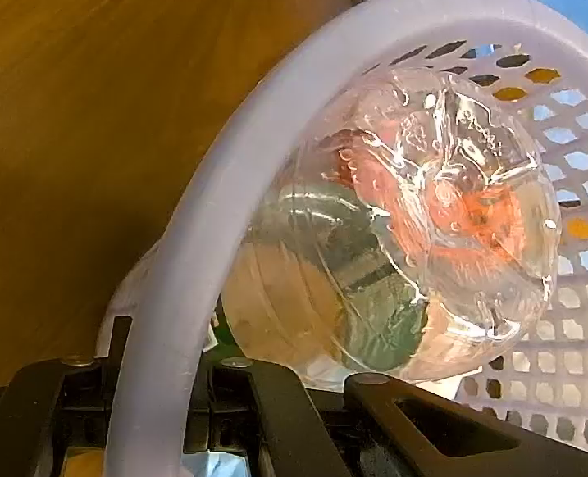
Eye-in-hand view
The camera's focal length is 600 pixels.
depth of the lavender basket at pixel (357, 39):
126 millimeters
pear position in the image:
not in this picture
